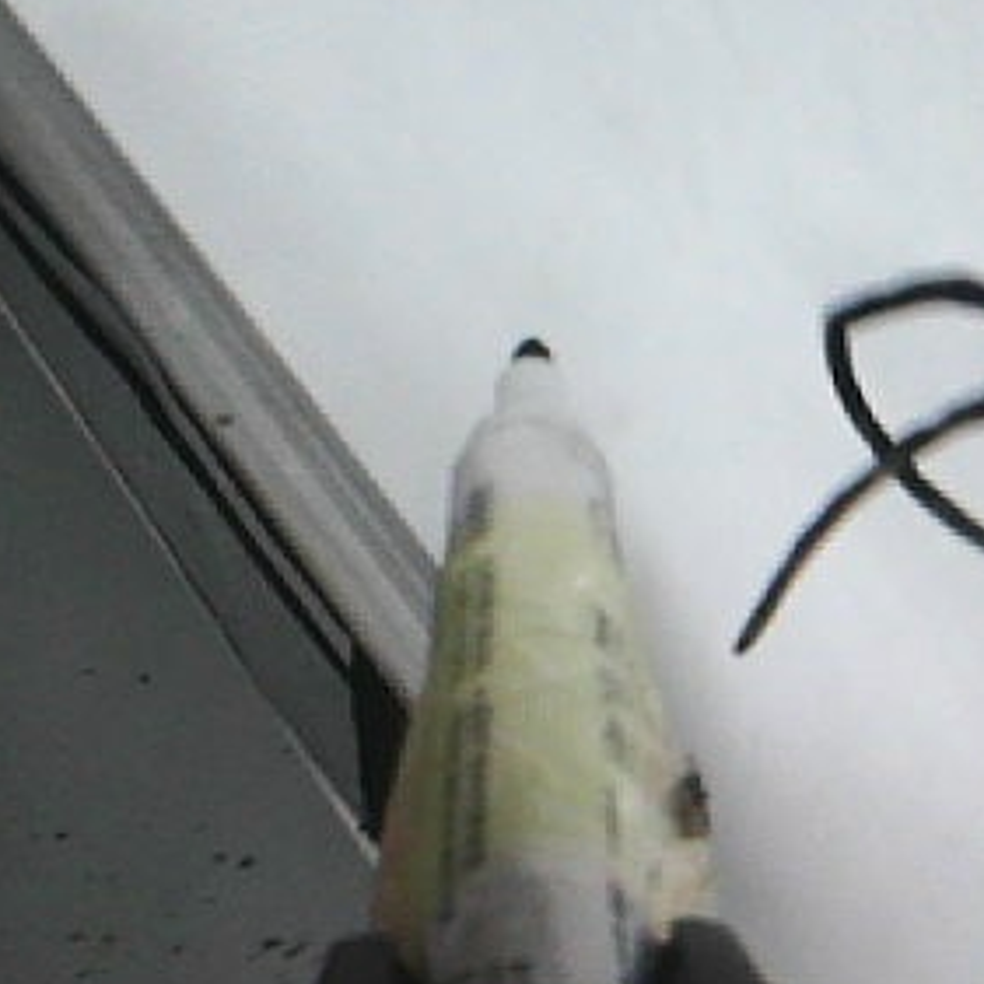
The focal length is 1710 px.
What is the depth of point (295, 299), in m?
0.291
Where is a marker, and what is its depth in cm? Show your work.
Location: (548, 831)
Endpoints: (376, 908), (705, 908)
Span in the image = 705 - 376 = 329 px
True span: about 2.4 cm
Depth = focal length * true span / span in the image = 1710 * 2.4 / 329 = 12.5 cm
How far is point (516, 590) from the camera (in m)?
0.140
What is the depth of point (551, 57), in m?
0.254
